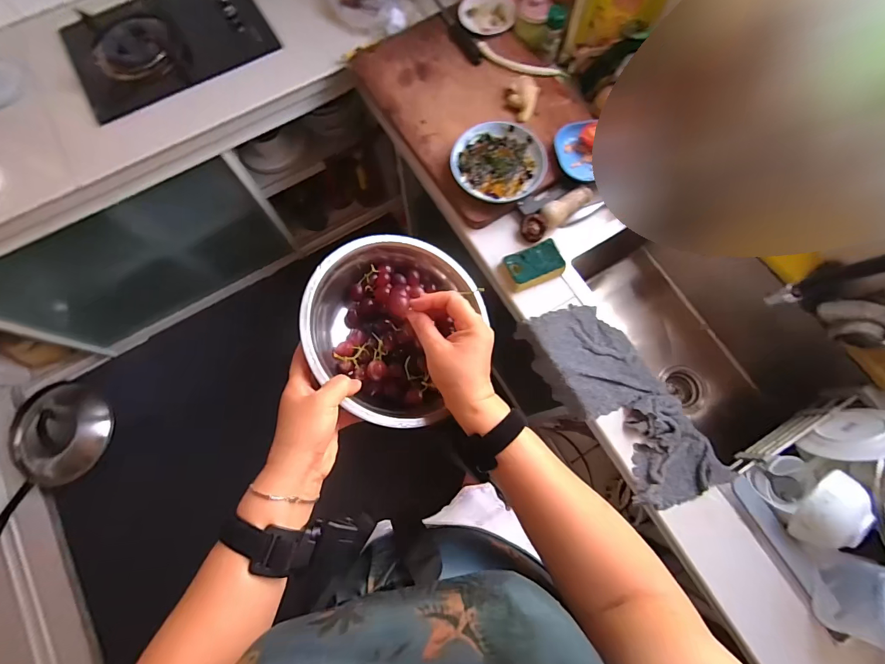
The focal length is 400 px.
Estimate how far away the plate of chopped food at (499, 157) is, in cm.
77.3
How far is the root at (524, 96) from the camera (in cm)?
81.4
